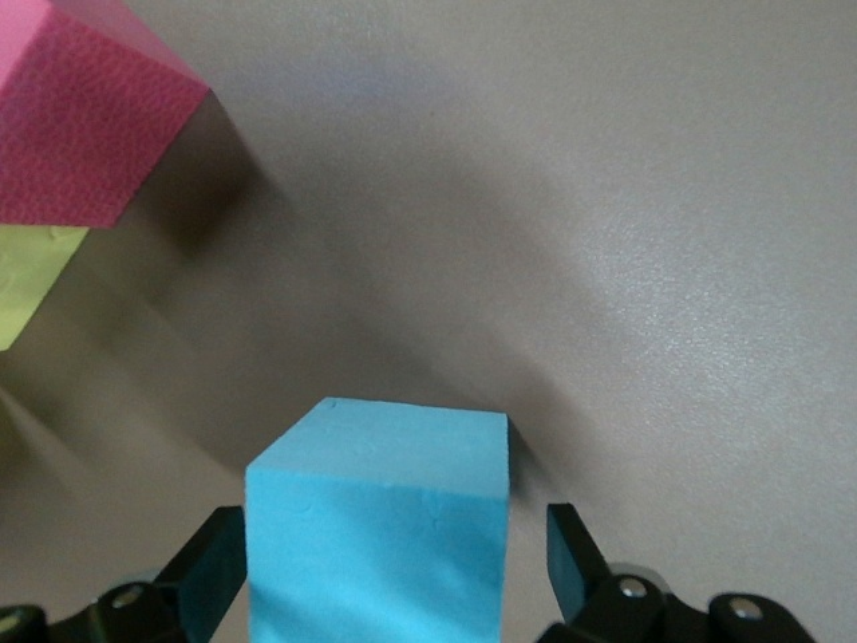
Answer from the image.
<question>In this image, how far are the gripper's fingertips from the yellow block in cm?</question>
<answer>Approximately 14cm</answer>
